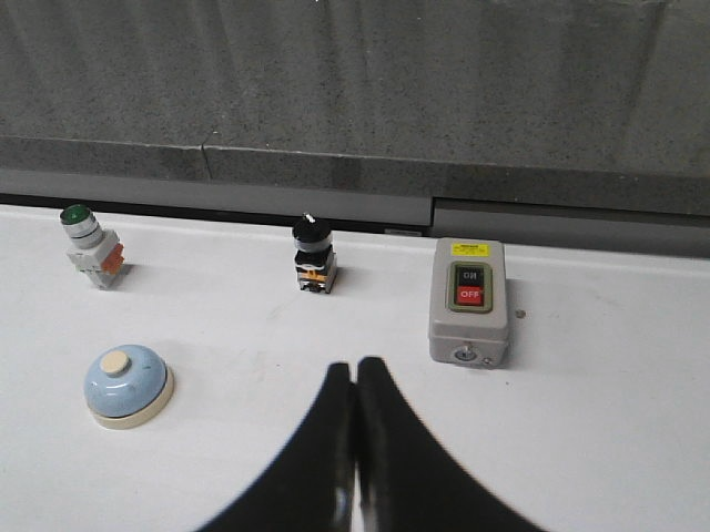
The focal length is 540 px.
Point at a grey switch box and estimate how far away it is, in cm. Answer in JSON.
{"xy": [469, 304], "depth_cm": 41.9}
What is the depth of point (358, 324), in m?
0.48
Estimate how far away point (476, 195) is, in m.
0.51
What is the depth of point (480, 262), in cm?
45.2
